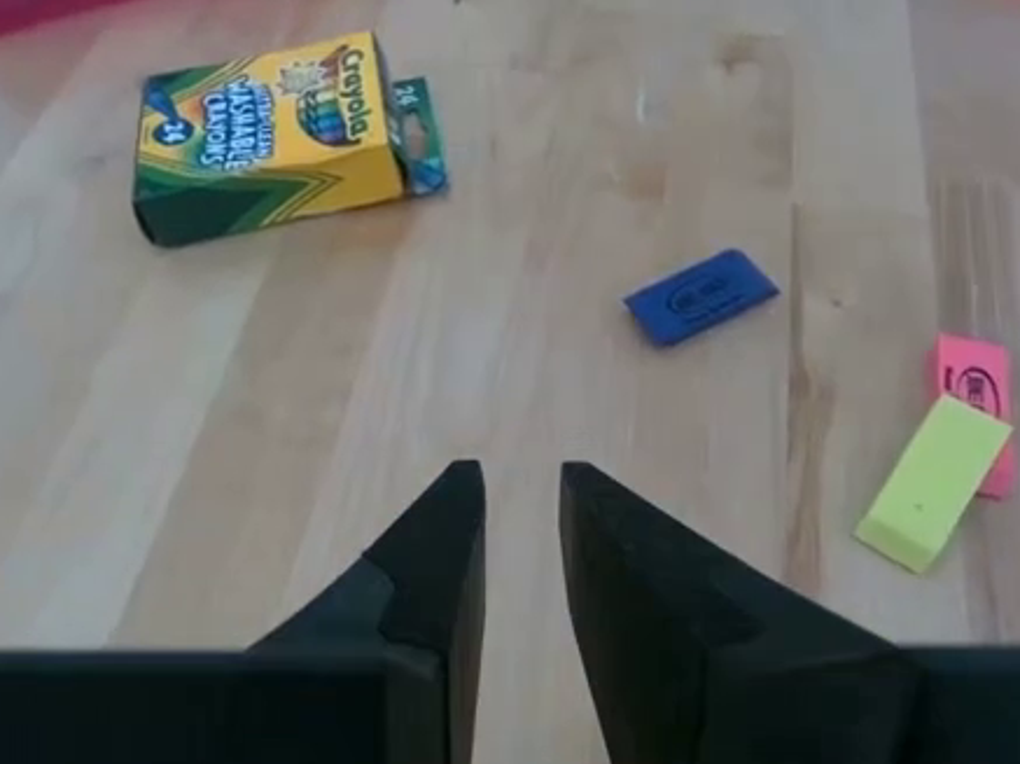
The small blue eraser @ (x=689, y=302) is approximately 2.1 centimetres in width.
The actual length of the green-yellow crayon box @ (x=285, y=136) is close to 11.9 centimetres.
The small green eraser @ (x=906, y=526) lies at roughly 20.4 centimetres from the camera.
The estimated length of the small green eraser @ (x=906, y=526) is 4.8 centimetres.
The z-distance from the camera to the green-yellow crayon box @ (x=285, y=136) is 28.3 centimetres.
